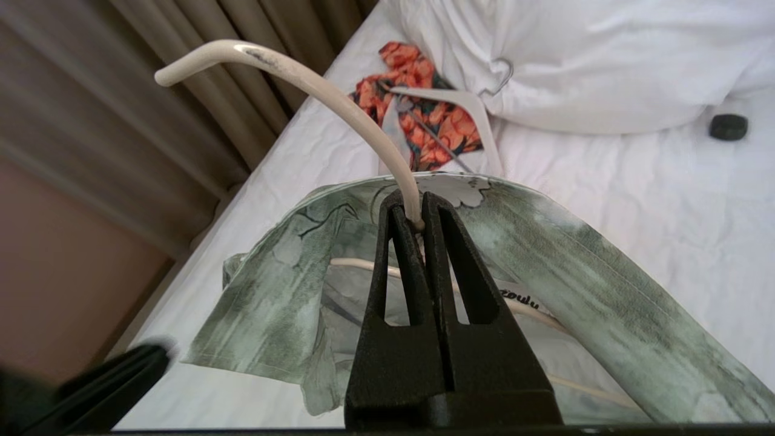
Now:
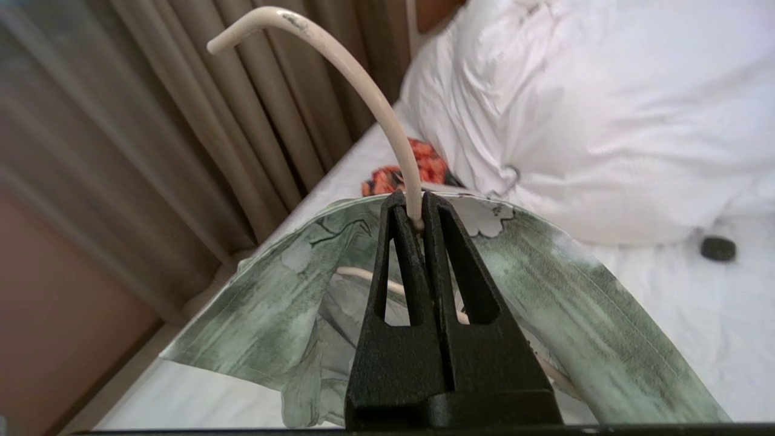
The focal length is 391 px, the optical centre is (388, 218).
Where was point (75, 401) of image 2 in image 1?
[107, 340]
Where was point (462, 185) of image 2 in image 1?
[451, 86]
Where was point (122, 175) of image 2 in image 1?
[97, 118]
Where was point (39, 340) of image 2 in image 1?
[58, 289]
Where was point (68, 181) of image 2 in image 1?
[42, 130]
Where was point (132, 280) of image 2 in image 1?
[133, 225]
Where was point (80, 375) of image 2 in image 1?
[105, 317]
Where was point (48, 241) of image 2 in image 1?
[39, 193]
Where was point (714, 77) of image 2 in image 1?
out of view
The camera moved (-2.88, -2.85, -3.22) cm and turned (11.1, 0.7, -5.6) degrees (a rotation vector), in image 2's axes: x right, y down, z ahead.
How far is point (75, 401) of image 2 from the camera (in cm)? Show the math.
In image 1: (107, 340)
Lens distortion: small
Without the rotation = (107, 340) rotated by (-11.1, -0.7, 5.6) degrees = (62, 399)
Parallax in x = 62 - 75 = -13 px
Pixels from centre = 62 - 388 = -326 px
Depth = (focal length * move right - pixels from centre * move ahead) / parallax = (391 * (-2.88) - (-326) * (-3.22)) / (-13) = (-1126.08 - 1049.72) / (-13) = -2175.8 / (-13) = 167.4 cm
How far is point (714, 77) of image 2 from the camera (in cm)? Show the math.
In image 1: out of view, so can't triangulate
Depth by eye: about 72.6 cm
